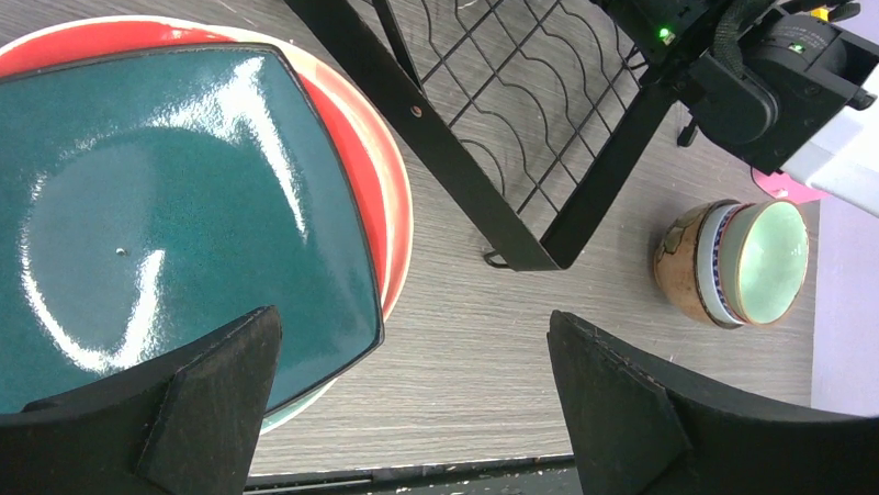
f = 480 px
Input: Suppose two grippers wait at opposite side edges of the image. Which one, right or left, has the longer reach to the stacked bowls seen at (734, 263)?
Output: left
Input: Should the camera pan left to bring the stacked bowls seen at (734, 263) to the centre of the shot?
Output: no
